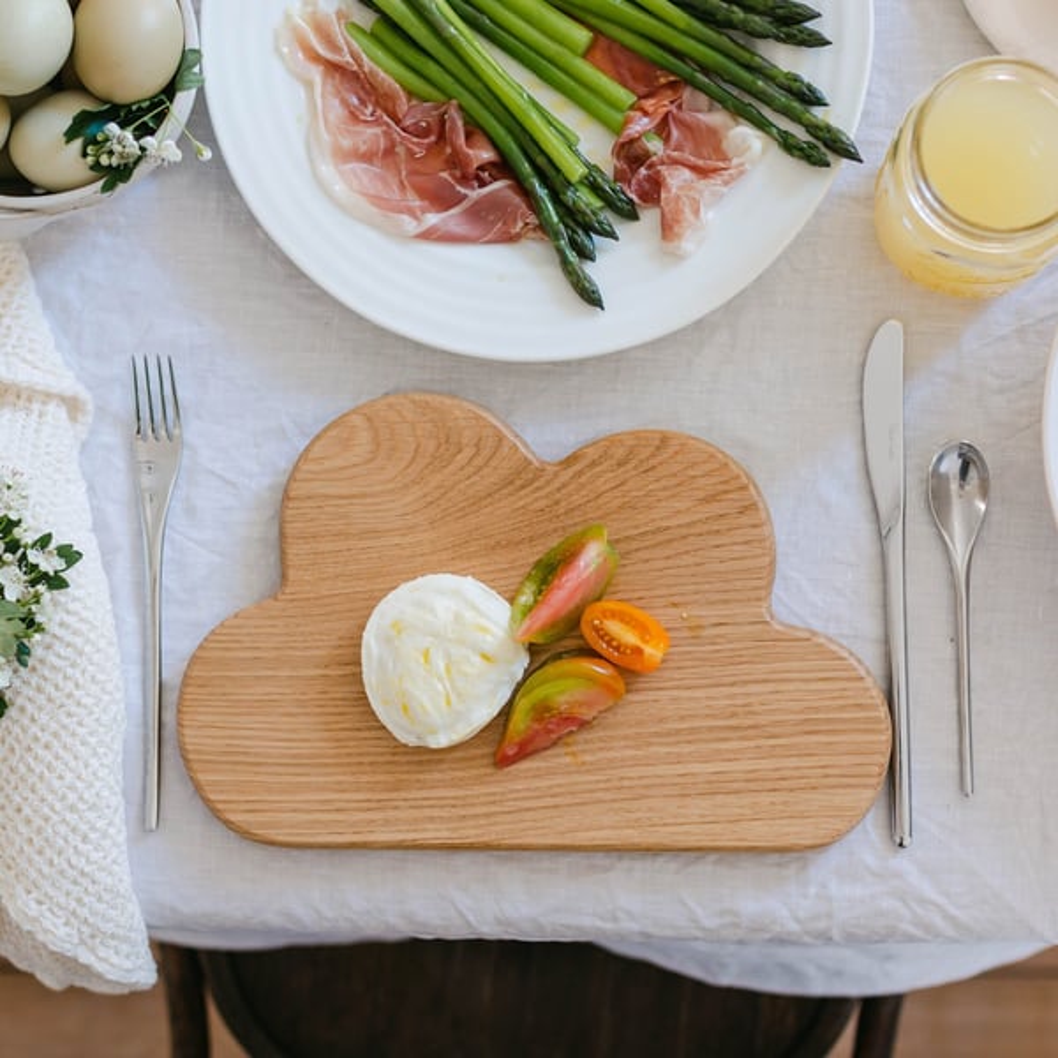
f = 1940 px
the cured ham at x=674, y=147 est. width ... 6 cm
the silver spoon at x=961, y=536 long side ... 15 cm
physical length of the silver fork at x=154, y=512 ... 20 cm
